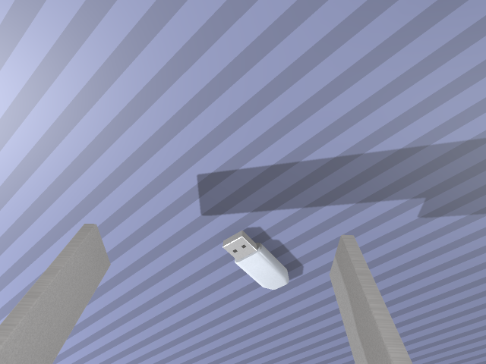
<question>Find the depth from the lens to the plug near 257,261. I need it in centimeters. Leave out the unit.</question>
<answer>13.0</answer>
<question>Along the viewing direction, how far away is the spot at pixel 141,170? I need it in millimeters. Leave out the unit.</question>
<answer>111</answer>
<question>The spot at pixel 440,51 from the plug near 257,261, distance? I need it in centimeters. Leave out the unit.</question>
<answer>11.0</answer>
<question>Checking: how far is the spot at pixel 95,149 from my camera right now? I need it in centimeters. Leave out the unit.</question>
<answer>10.5</answer>
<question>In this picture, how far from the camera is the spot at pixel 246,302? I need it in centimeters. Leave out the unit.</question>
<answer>16.1</answer>
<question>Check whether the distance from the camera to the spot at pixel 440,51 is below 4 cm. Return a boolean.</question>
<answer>False</answer>
